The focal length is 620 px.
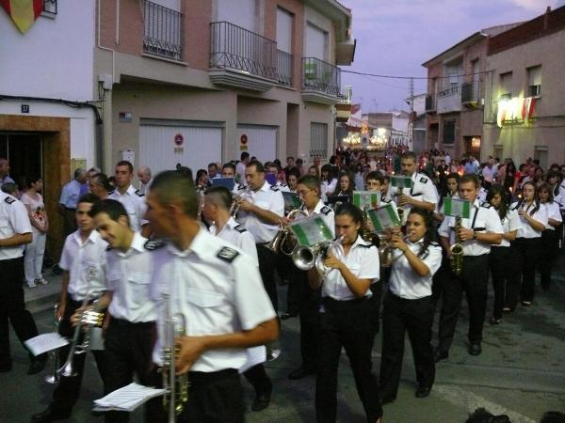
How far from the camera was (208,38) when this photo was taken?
14.4 metres

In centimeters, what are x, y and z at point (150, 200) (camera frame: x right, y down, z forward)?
(-57, -5, 267)

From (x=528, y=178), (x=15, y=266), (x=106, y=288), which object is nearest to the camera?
(x=106, y=288)

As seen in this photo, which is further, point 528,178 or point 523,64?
point 523,64

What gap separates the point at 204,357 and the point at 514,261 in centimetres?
627

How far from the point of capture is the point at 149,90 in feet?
43.9

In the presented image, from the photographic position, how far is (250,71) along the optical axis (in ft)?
52.7

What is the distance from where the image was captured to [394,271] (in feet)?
17.1

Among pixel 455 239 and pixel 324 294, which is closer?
pixel 324 294

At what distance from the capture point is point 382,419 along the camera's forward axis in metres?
4.95

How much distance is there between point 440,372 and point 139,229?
353 centimetres

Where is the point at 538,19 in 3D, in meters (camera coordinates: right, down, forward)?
(9.48, -7.14, 23.11)

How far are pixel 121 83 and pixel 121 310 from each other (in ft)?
30.7

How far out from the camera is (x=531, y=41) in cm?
2358

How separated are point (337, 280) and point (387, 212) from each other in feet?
3.54

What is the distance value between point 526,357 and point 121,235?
15.2 ft

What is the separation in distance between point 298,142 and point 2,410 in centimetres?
1674

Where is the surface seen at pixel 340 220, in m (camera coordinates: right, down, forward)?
(0.42, 0.06, 4.52)

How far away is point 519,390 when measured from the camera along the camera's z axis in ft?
18.5

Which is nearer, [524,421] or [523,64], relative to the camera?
[524,421]

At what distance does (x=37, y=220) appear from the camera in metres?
8.62

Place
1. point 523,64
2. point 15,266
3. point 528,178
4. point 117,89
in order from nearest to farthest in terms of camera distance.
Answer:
point 15,266 < point 117,89 < point 528,178 < point 523,64

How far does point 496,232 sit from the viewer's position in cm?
648
